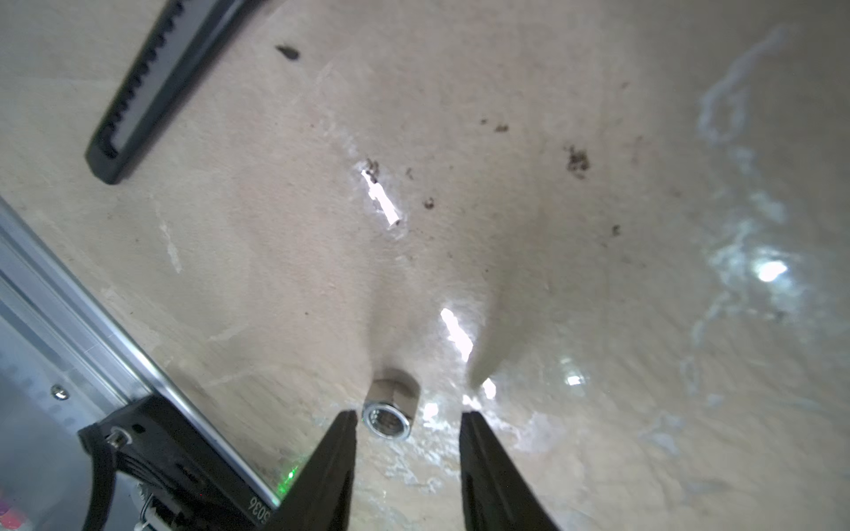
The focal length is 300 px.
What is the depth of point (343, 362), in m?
0.11
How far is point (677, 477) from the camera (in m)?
0.09
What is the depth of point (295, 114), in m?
0.08
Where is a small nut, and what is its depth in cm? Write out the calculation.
Location: (391, 402)
Edge pixels: (381, 437), (397, 381)
Size in the image = √((397 - 381)² + (437 - 381)²) = 58 px
Physical size ≈ 2.0 cm
Distance = focal length × physical size / size in the image = 300 × 2.0 / 58 = 10.3 cm
